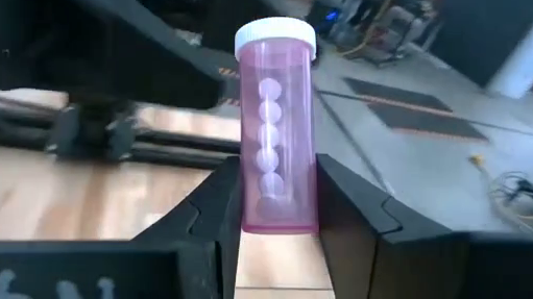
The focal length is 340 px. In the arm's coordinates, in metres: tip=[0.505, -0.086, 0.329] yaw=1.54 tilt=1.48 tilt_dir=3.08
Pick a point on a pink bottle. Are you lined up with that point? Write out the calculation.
Pink bottle: pixel (274, 132)
Spot straight below the gripper: (272, 170)
Offset right in the picture ≈ -0.005 m
Offset up in the picture ≈ -0.003 m
Picture right, in the arm's axes = (cos(yaw), sin(yaw)) = (cos(1.54), sin(1.54)) = (0.031, 1.000)
Picture up, in the arm's axes = (-sin(yaw), cos(yaw)) = (-1.000, 0.031)
Move = offset right × picture right + offset up × picture up = -0.005 × (0.031, 1.000) + (-0.003) × (-1.000, 0.031) = (0.003, -0.005) m
Target = tip + move = (0.505, -0.086) + (0.003, -0.005) = (0.508, -0.091) m
Distance to move = √(0.003² + (-0.005)²) = 0.006 m
Lined up (within 0.02 m)? 0.006 < 0.02, so yes
